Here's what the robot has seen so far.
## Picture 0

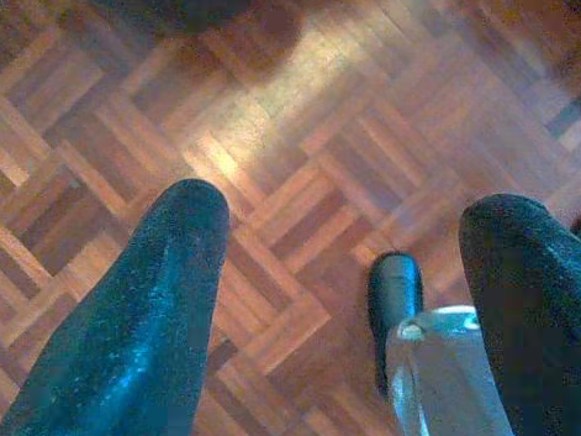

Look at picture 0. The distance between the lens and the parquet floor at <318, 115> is 25.3 inches.
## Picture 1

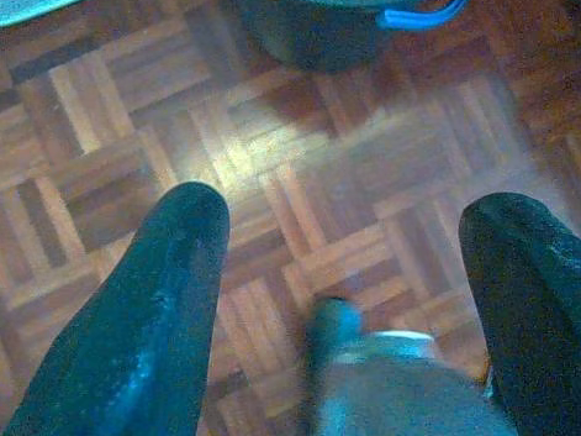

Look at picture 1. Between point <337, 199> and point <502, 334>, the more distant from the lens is point <337, 199>.
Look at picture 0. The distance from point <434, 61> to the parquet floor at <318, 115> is 6.5 inches.
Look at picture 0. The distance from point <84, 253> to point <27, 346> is 6.0 inches.
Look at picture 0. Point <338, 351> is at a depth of 26.4 inches.
